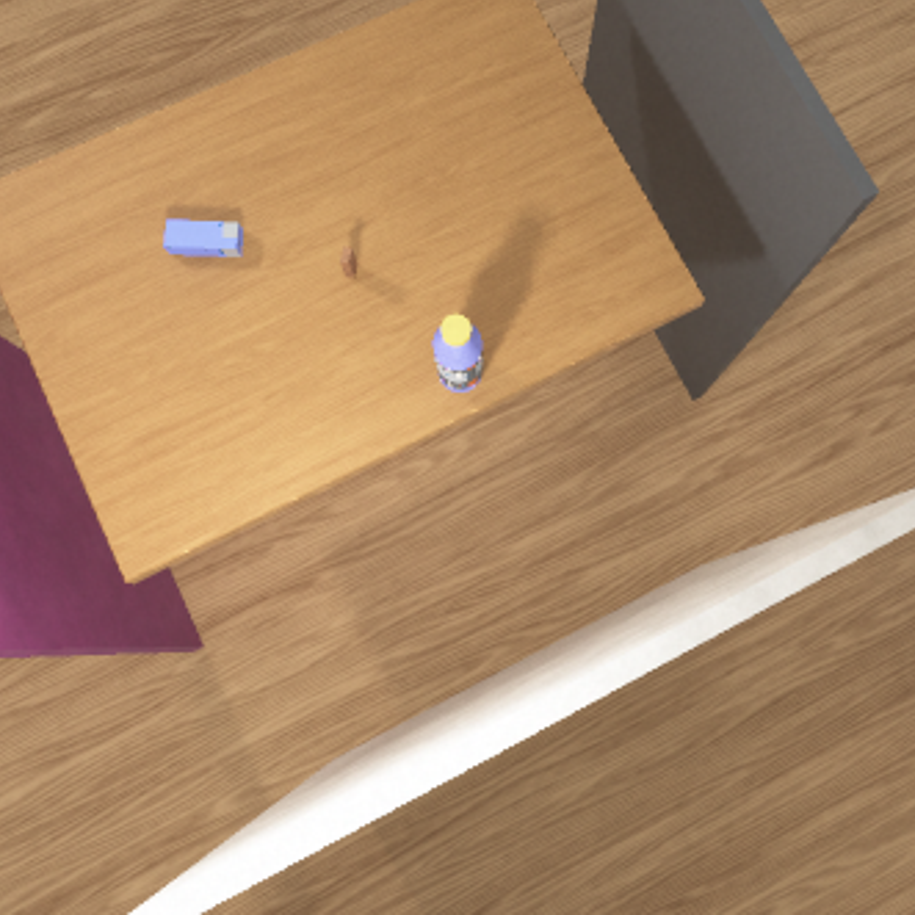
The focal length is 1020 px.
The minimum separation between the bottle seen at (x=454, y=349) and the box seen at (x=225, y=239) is 10.5 inches.
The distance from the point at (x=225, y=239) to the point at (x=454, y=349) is 13.2 inches.
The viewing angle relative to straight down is 10°.
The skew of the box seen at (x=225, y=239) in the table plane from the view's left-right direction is 2°.
